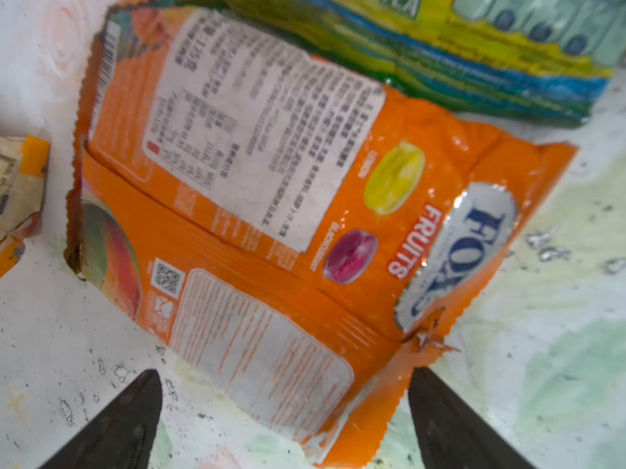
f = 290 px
Q: In the image seen by the wrist camera, must the arm shift upward or downward to aim at the orange packet located at (296, 218)?
[a] down
[b] up
A: [b]
Q: Is the gap between the fingertips and the green packet located at (500, 44) smaller than 0.18 m?
[a] Yes
[b] No
A: [a]
